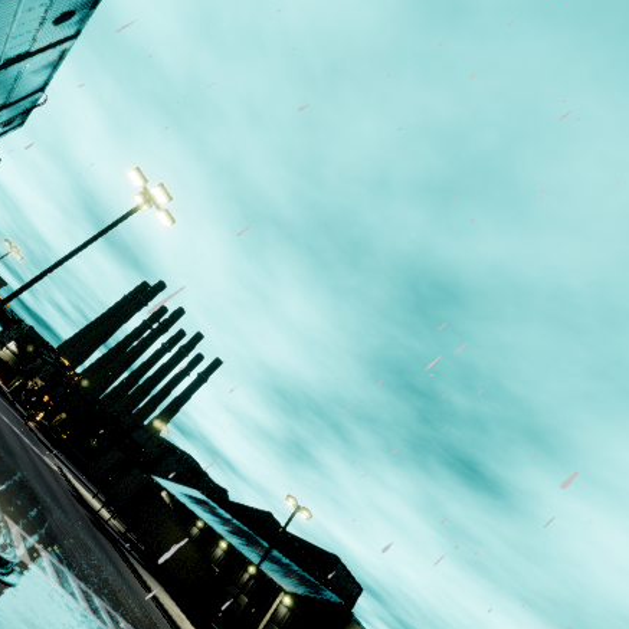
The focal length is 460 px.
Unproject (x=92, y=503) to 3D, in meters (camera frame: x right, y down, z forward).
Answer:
(-21.57, 17.62, 44.38)

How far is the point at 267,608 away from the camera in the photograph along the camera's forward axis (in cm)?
4090

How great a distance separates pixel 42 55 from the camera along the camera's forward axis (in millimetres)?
20125

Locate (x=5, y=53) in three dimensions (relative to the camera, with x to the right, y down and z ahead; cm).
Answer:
(-1366, -1152, 1774)

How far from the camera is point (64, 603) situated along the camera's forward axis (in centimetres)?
1263

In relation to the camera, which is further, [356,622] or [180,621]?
[356,622]

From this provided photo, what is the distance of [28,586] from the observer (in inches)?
440

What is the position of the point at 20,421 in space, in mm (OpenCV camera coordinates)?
(-37416, 13012, 56386)

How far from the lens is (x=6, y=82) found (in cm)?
2190

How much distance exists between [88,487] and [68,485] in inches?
895

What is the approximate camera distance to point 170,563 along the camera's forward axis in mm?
37030

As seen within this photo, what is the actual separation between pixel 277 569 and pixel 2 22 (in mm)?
39457

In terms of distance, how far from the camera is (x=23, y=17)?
15.9 meters

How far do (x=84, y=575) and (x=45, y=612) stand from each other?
7.71 m

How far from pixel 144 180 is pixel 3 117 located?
21.0 m

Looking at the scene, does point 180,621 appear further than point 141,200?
Yes

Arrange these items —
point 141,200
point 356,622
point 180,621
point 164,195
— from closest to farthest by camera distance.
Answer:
point 164,195 < point 141,200 < point 180,621 < point 356,622

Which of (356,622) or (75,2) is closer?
(75,2)

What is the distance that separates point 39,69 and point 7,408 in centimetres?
4703

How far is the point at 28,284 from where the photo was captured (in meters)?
13.6

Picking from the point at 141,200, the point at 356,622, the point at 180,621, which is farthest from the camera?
the point at 356,622

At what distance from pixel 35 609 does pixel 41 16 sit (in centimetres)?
2048

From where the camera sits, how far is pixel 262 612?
1604 inches
